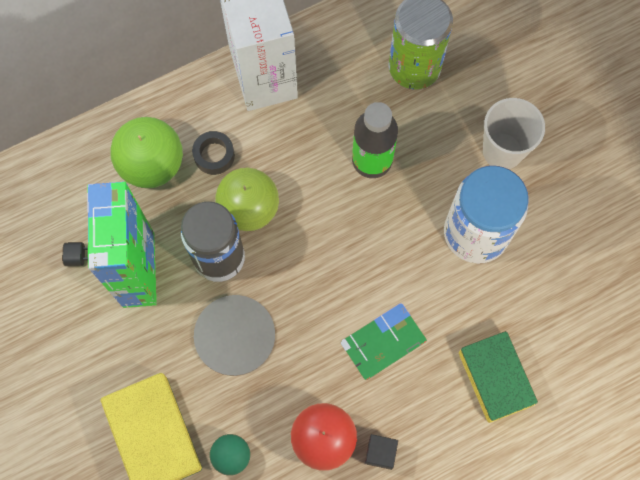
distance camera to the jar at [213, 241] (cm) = 103
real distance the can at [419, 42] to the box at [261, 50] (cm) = 18
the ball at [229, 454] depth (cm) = 104
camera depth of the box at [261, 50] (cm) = 107
